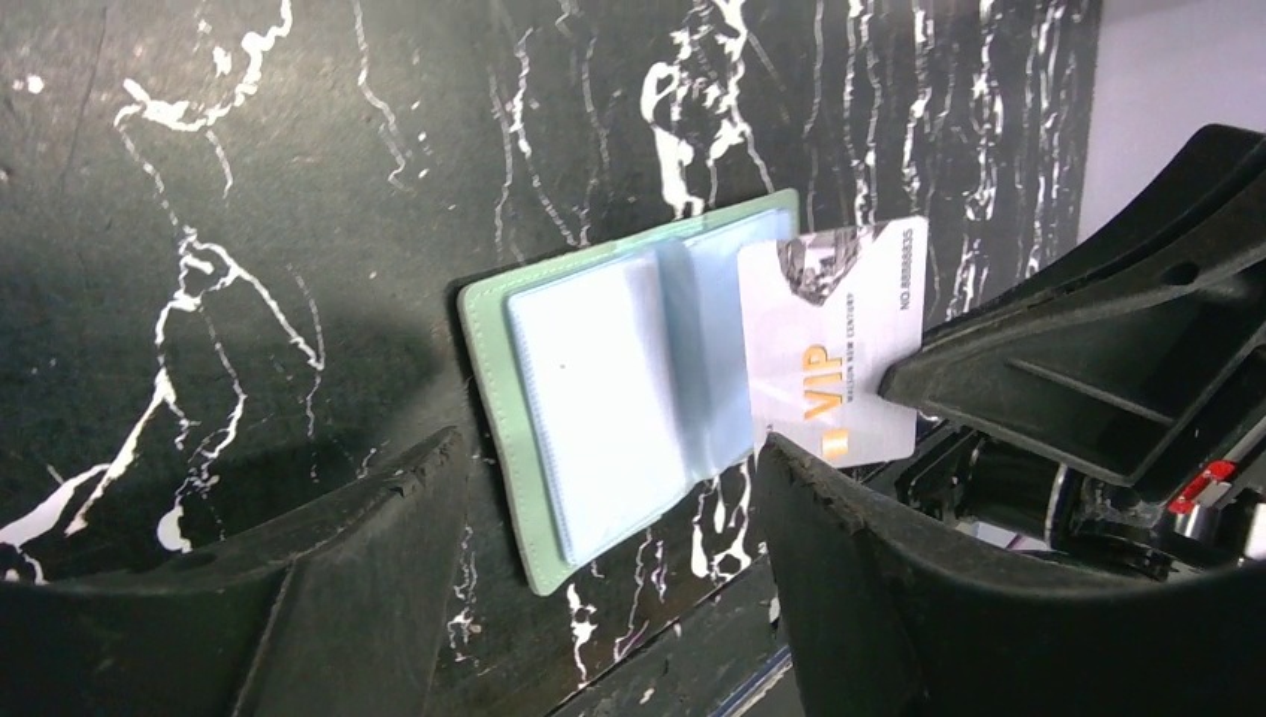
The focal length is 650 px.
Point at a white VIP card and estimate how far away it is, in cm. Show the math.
Pixel: (832, 283)
Edges: (745, 353), (920, 338)
Size in pixels = sqrt((920 - 745)^2 + (353 - 338)^2) = 176 px
True size: about 5.4 cm
Distance from the camera = focal length * true size / size in pixels = 650 * 5.4 / 176 = 19.9 cm
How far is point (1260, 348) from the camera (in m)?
0.172
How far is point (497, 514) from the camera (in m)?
0.202
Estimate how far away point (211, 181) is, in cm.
13.7
